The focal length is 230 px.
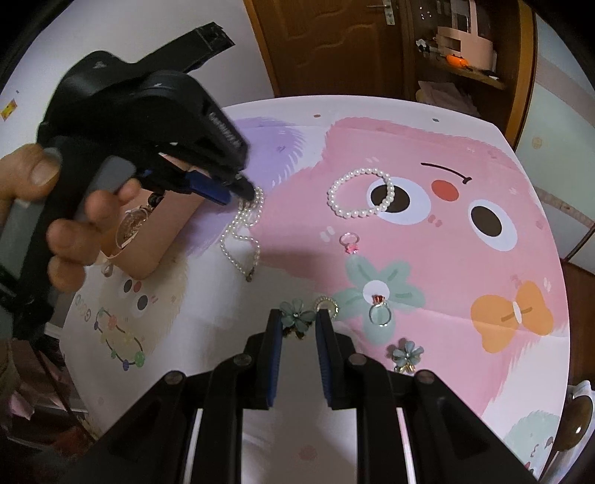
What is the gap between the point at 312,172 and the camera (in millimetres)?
257

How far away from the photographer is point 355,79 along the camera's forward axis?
1025mm

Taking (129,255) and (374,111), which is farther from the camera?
(374,111)

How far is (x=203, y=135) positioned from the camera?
0.096m

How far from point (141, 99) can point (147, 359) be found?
8.44 inches

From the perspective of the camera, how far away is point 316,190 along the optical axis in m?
0.239

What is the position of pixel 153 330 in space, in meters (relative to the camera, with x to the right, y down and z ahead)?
(-0.146, 0.074, 0.186)

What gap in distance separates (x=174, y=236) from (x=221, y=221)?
0.207ft

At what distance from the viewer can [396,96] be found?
101.7 cm

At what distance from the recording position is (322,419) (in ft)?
0.412

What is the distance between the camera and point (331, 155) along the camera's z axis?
270 mm

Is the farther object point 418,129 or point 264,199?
point 418,129

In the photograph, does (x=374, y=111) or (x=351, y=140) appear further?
(x=374, y=111)

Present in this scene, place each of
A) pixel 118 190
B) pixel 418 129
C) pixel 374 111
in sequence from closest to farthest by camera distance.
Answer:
pixel 118 190, pixel 418 129, pixel 374 111

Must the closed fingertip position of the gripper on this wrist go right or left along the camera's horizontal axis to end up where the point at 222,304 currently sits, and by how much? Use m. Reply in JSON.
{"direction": "left", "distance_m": 0.067}

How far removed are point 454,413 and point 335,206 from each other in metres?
0.201

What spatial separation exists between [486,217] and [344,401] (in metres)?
0.236

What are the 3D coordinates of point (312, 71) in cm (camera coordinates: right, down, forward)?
(9.0, -114.6, 106.5)

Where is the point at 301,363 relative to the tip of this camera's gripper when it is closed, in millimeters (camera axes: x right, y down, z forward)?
(1, 40, 21)

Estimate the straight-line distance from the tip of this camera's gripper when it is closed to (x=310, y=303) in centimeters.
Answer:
4.5

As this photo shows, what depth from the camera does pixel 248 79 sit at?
1026 mm

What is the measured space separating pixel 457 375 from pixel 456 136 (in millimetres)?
341

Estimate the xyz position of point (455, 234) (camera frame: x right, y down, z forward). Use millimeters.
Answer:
(149, -20, 178)

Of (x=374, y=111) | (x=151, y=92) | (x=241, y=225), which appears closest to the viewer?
(x=151, y=92)

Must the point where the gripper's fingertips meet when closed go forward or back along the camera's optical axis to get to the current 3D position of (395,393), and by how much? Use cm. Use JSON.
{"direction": "back", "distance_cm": 6.4}

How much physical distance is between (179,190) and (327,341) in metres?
0.175

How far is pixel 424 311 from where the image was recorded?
0.151 meters
